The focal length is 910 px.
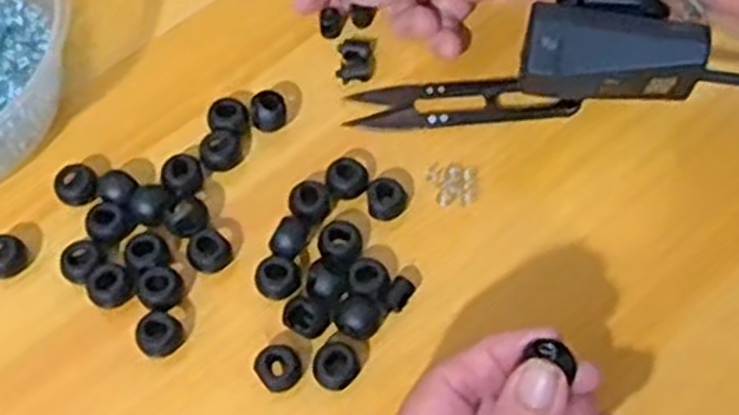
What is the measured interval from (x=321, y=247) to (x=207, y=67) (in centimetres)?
10.6

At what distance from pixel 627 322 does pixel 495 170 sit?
8.1 cm

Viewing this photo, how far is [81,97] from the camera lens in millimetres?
407

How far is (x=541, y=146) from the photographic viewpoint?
1.264ft

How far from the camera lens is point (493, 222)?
37.1cm

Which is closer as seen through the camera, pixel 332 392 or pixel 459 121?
pixel 332 392

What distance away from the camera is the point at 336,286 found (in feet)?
1.146

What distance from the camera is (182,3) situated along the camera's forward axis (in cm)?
42.5

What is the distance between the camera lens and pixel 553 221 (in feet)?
1.209

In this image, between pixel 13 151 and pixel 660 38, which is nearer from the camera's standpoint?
pixel 660 38

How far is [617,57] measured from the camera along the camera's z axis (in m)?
0.344

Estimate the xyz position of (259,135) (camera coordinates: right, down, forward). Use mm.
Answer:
(-47, -31, 392)

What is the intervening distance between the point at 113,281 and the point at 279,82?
114mm

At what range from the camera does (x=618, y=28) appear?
0.345 meters

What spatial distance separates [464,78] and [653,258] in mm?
112

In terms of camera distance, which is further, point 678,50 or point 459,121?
point 459,121

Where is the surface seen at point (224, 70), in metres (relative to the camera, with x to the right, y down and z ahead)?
(-0.065, -0.061, 0.408)

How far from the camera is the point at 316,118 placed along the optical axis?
39.5cm

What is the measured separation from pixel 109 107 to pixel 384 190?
12.9 cm

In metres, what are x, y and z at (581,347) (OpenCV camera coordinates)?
(0.081, 0.054, 0.349)

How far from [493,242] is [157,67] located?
16.9 centimetres
